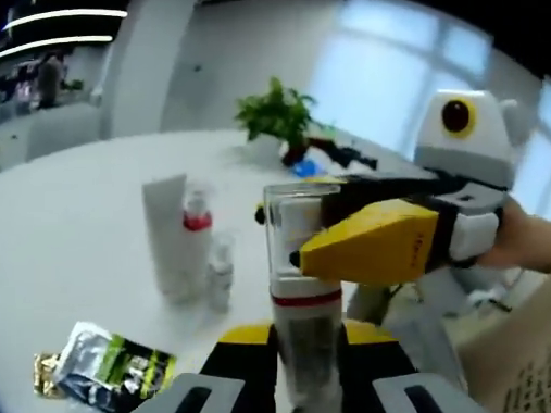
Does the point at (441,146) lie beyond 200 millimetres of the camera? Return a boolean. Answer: False
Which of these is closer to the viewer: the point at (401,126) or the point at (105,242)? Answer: point at (105,242)
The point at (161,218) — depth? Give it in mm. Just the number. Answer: 224
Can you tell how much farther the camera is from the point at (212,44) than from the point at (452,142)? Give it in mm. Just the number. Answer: 2299
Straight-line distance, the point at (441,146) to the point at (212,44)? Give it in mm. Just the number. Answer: 3267
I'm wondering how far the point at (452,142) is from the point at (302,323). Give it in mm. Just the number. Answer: 144
